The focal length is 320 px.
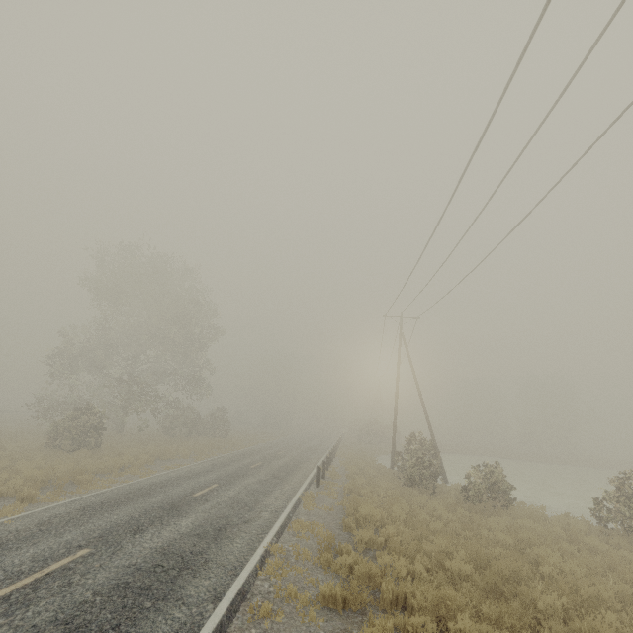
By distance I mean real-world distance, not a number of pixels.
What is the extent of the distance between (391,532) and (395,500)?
4346mm

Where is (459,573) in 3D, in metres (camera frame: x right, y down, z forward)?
(3.83, 6.88, 8.48)

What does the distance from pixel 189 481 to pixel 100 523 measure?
5.98 m

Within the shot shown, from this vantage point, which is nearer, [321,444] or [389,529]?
[389,529]

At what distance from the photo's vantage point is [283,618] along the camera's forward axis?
5.85 metres

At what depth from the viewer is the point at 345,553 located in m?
8.48

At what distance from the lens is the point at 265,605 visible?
5887 mm

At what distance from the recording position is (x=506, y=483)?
48.3 feet

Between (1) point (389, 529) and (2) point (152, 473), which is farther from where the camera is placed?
(2) point (152, 473)

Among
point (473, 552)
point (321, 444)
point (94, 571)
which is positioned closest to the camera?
point (94, 571)

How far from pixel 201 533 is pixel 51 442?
17.3 meters

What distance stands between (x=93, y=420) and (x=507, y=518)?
79.6 ft

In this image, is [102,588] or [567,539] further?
[567,539]

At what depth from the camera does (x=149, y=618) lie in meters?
5.21

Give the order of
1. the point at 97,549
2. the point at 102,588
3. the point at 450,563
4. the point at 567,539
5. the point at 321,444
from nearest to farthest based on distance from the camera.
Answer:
1. the point at 102,588
2. the point at 97,549
3. the point at 450,563
4. the point at 567,539
5. the point at 321,444

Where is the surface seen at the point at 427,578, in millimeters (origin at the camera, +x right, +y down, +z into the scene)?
(2686, 6315, 7641)

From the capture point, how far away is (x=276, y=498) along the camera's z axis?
13.0 m

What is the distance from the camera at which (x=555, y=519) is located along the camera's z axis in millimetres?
13148

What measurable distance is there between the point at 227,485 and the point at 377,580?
903cm

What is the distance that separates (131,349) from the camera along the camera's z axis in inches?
1276

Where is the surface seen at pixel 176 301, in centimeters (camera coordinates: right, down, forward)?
(-1384, -152, 3130)
